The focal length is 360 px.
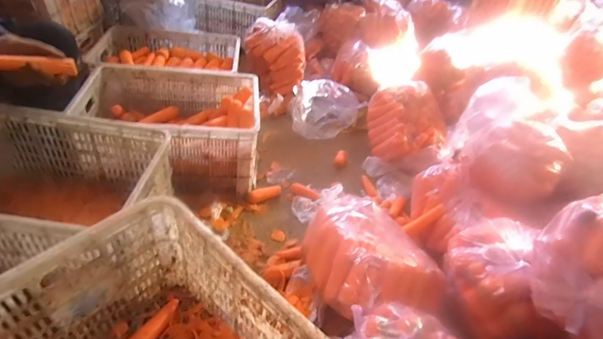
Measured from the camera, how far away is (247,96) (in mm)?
1249

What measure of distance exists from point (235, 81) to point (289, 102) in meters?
0.336

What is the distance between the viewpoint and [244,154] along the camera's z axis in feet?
3.411

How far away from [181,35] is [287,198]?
0.819 metres

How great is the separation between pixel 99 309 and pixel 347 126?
3.634 ft

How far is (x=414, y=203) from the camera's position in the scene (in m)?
1.141

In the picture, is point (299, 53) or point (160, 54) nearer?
point (160, 54)

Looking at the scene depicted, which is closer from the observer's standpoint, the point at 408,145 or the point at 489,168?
the point at 489,168

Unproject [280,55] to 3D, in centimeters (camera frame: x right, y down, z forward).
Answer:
(-8.8, -47.0, 149.1)

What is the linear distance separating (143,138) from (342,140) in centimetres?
74.2

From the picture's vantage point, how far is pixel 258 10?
5.876 ft

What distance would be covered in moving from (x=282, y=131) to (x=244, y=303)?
0.850 meters

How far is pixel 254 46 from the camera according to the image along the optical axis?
4.873ft

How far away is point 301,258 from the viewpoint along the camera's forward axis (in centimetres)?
95.5

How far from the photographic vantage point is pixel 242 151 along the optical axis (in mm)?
1035

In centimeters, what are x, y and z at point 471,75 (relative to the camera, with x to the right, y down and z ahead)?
(66.9, -37.0, 142.5)

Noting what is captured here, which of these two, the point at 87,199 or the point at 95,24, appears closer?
the point at 87,199

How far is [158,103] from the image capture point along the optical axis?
121.5 centimetres

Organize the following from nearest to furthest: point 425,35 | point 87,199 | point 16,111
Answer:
point 16,111 < point 87,199 < point 425,35

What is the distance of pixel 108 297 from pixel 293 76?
3.603 feet

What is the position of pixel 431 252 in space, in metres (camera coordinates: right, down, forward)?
(0.378, 0.241, 1.055)

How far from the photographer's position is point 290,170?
1.287 m

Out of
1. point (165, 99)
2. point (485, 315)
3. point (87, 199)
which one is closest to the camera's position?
point (485, 315)
